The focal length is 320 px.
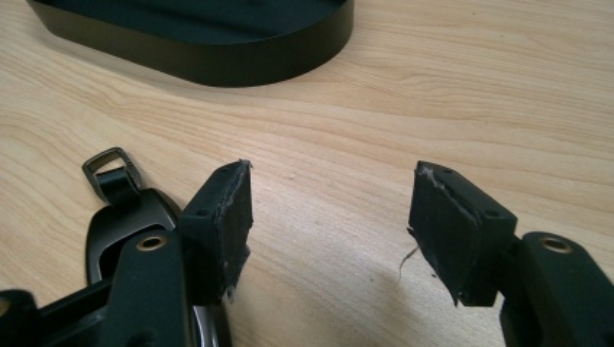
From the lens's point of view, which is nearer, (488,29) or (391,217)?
(391,217)

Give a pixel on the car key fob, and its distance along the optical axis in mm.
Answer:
(123,217), 125 mm

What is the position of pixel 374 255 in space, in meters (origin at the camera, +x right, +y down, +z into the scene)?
(0.028, 0.034, 0.130)

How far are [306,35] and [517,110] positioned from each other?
13.0cm

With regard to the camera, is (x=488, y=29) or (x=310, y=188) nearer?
(x=310, y=188)

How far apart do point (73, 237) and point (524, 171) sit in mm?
216

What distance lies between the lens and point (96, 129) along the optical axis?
0.613 ft

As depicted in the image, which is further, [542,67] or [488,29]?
[488,29]

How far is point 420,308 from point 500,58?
17.9 cm

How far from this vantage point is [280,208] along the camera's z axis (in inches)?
5.74

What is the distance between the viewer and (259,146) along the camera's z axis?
0.170 metres

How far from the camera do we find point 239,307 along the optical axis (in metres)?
0.121

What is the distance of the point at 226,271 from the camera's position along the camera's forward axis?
0.074 m

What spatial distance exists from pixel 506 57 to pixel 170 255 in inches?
9.30

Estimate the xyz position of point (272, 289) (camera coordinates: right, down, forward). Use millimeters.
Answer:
(-13, 46, 124)

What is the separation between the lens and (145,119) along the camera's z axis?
18.9cm

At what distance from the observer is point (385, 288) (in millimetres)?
122

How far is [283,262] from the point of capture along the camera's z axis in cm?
13.1
